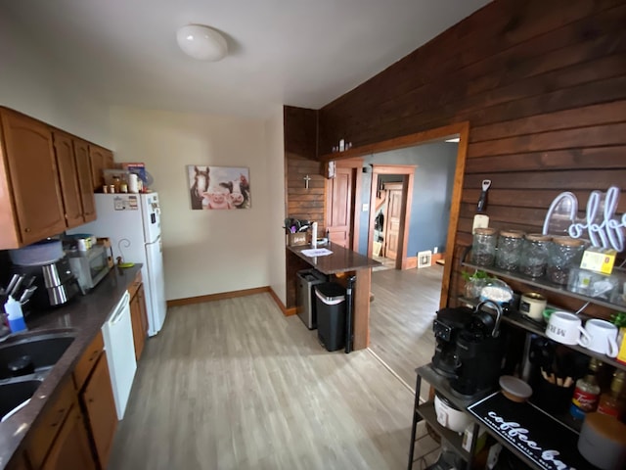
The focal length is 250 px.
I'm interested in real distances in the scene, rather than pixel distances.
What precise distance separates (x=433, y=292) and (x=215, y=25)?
4.38 m

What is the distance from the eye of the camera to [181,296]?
368 centimetres

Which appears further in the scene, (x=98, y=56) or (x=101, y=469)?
(x=98, y=56)

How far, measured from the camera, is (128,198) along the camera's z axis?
2.57 meters

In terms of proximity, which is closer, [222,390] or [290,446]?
[290,446]

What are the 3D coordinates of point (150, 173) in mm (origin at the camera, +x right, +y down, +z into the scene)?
(-2082, -781, 3236)

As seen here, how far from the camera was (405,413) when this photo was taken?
197 centimetres

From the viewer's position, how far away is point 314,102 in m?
2.89

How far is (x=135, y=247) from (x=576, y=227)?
338 centimetres

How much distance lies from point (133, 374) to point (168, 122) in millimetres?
2861

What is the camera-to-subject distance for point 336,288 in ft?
8.96

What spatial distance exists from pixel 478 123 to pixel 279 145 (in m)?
2.30

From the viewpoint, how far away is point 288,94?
2.62 metres

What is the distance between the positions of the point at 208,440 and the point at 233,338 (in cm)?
121

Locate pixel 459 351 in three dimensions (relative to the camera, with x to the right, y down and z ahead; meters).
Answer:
(0.69, 0.55, 1.20)

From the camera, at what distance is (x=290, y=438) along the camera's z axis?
178 centimetres

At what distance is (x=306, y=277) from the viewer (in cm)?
312

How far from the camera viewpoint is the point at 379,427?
1857 mm

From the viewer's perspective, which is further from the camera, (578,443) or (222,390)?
(222,390)

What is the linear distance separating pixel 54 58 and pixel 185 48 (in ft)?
3.54

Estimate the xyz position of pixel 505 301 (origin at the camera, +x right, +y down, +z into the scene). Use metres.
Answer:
(0.93, 0.32, 1.23)

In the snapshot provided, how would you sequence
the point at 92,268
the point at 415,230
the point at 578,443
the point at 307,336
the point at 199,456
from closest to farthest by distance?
the point at 578,443 → the point at 199,456 → the point at 92,268 → the point at 307,336 → the point at 415,230

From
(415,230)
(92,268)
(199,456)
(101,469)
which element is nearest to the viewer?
(101,469)
